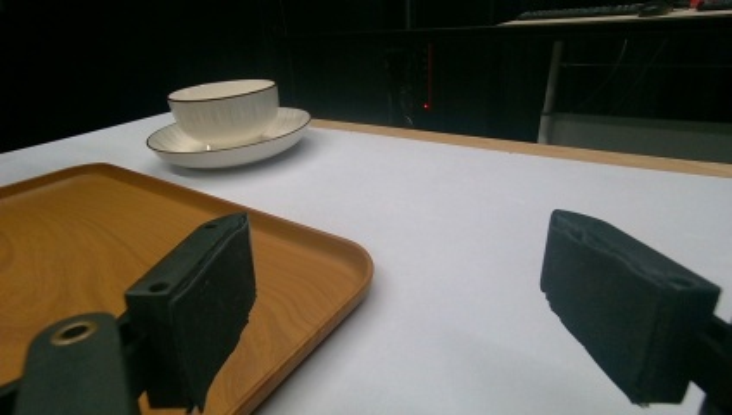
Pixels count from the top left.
Q: Would you say point <534, 338> or point <94, 218> is farther from the camera?
A: point <94, 218>
Q: Let me know the depth of point <691, 232>. Give it in centimetres.
A: 23.4
Q: How far back from the lens is point <530, 291> in centimetres?
A: 19.7
Q: How far do you reckon point <94, 218> is from point <530, 291> in centimetres?
A: 32.4
